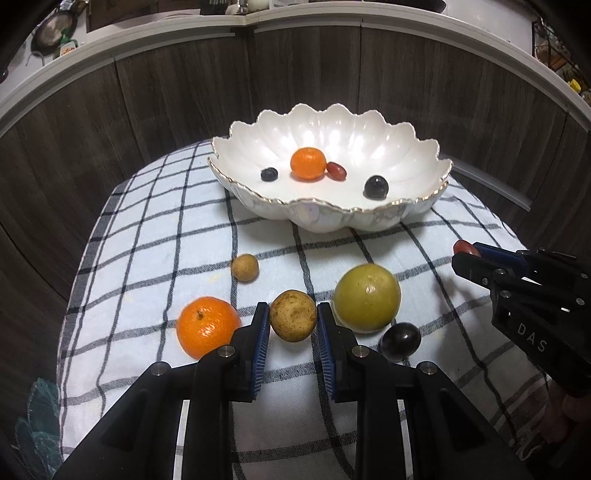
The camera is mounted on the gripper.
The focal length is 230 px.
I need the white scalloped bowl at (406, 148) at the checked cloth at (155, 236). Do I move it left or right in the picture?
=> Left.
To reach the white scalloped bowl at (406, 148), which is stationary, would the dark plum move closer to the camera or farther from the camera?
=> Farther.
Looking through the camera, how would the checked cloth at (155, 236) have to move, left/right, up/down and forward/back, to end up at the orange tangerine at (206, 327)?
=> Right: 106mm, then down: 64mm, then back: 102mm.
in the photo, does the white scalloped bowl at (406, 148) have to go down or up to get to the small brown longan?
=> Down.
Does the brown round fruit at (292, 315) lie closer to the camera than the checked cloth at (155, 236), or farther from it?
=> Closer.
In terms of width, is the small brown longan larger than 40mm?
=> No.
